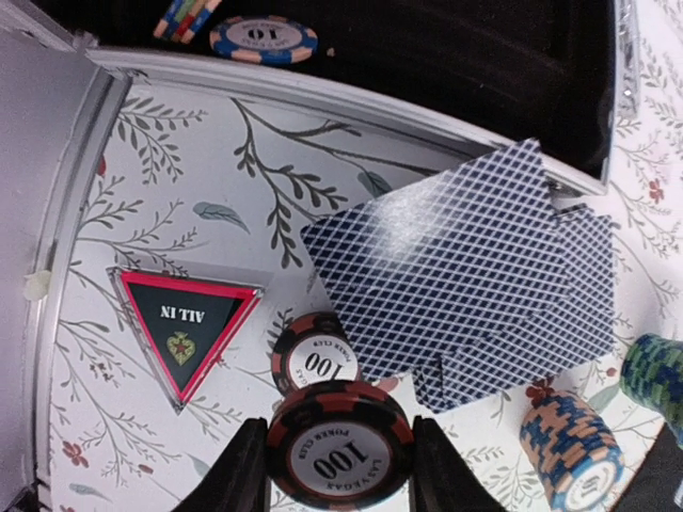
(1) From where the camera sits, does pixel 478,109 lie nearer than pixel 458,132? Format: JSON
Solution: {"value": false}
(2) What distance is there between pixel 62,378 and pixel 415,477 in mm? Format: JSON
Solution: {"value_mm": 171}
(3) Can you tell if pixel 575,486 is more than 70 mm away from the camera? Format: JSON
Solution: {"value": true}
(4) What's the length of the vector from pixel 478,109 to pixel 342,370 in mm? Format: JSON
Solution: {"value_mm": 117}
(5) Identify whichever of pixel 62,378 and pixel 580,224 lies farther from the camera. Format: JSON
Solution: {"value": "pixel 62,378"}
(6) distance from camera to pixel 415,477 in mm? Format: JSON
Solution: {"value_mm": 82}
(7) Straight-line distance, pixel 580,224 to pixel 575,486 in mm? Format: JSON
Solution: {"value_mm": 108}
